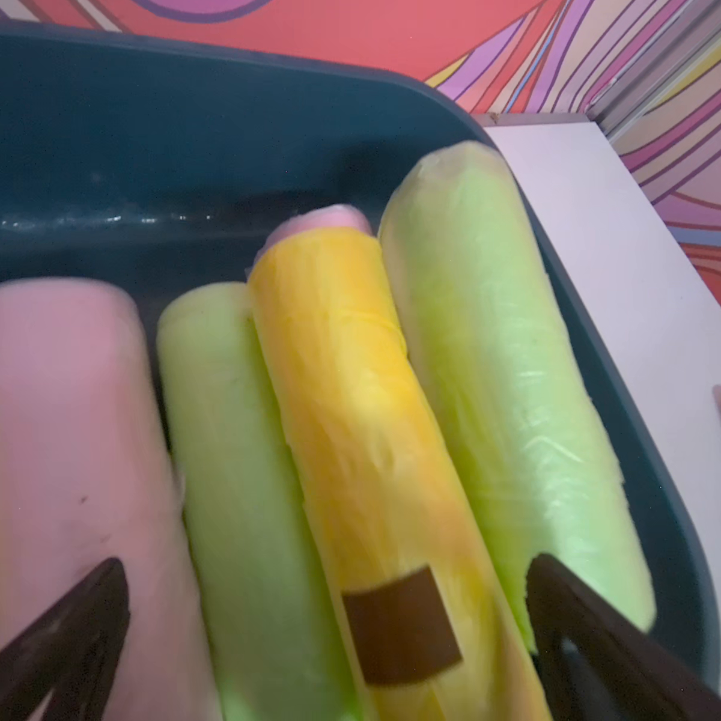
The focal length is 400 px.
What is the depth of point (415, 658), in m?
0.087
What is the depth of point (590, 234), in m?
0.326
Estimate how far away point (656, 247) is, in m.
0.350
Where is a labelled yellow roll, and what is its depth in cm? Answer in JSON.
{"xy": [438, 657], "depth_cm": 8.7}
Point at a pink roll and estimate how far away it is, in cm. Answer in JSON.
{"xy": [78, 489], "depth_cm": 10.3}
